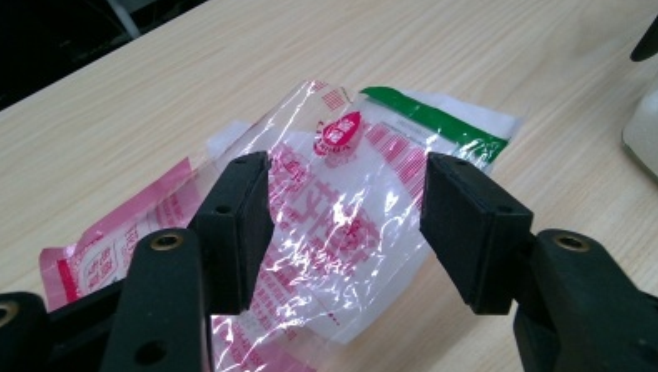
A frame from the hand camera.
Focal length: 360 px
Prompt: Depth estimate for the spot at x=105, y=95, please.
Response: 33.1 centimetres.

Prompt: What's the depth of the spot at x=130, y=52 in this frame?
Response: 37.3 centimetres.

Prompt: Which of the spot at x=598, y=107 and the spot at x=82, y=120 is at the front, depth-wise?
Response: The spot at x=598, y=107.

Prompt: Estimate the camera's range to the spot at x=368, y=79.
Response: 27.3 centimetres.

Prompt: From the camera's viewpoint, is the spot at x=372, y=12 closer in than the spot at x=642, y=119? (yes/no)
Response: No.

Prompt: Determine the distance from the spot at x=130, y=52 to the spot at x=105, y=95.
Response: 7.1 centimetres.

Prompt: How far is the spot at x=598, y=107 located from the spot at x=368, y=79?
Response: 14.7 centimetres.

